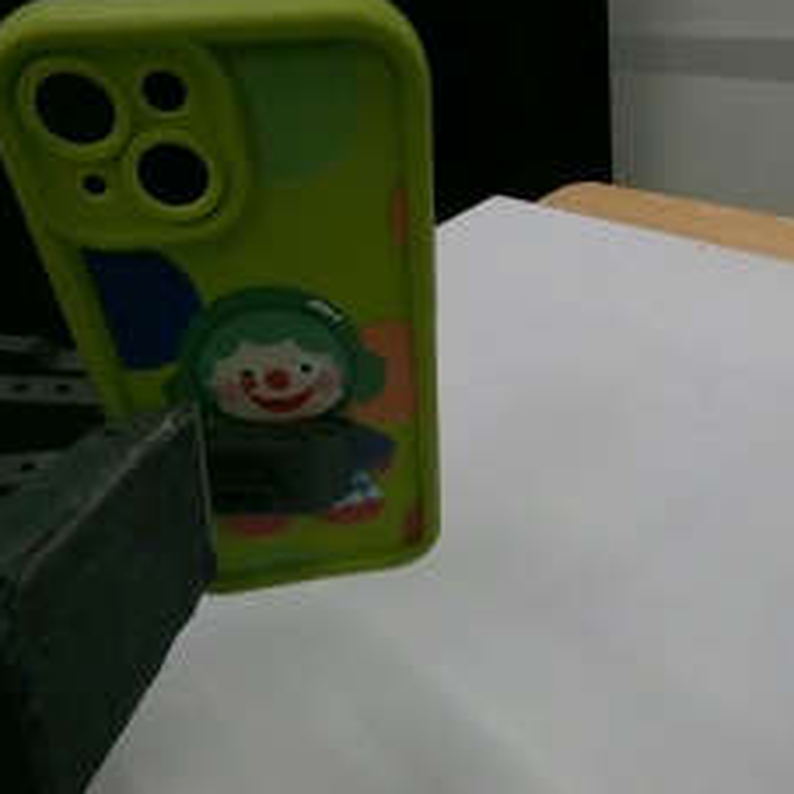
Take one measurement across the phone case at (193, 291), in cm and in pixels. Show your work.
Actual size ≈ 7.1 cm
Endpoints: (62, 297), (432, 281)
Size in pixels = √((432 - 62)² + (297 - 281)²) = 370 px
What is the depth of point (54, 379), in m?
0.193
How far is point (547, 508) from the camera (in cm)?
32.0
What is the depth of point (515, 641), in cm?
26.8
